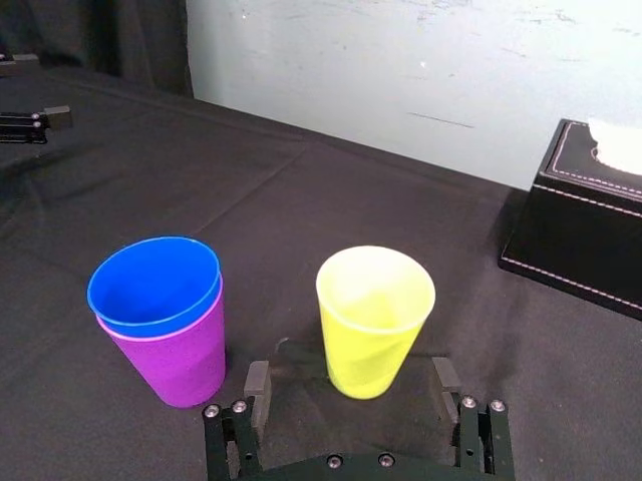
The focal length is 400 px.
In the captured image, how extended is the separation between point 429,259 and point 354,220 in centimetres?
8.5

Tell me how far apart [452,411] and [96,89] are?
2.457ft

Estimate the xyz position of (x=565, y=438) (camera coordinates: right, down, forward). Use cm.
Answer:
(14.4, 11.5, 23.4)

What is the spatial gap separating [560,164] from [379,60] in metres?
0.507

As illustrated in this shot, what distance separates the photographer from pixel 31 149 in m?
0.493

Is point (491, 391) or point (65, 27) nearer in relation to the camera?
point (491, 391)

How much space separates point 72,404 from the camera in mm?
242

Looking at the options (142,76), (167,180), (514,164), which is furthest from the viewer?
(142,76)

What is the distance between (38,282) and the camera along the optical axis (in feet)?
1.049

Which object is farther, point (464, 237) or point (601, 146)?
point (464, 237)

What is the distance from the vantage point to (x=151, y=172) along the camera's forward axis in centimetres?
45.6

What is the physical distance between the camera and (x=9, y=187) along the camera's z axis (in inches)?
16.74

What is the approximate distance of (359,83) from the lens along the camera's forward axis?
2.484 feet

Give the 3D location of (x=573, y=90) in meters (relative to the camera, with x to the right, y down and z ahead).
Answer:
(0.368, -0.232, 0.580)

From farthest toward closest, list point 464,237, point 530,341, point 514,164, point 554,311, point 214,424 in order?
1. point 514,164
2. point 464,237
3. point 554,311
4. point 530,341
5. point 214,424

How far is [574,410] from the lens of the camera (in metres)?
0.248

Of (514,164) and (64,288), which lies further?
(514,164)

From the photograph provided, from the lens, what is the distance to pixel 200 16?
872 millimetres

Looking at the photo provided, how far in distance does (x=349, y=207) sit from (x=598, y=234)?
0.715 ft

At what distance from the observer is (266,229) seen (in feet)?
1.250

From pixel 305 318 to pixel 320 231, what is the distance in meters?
0.106

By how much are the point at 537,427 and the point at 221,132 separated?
19.28 inches

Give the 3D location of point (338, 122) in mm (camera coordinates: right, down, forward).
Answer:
(28, -262, 831)
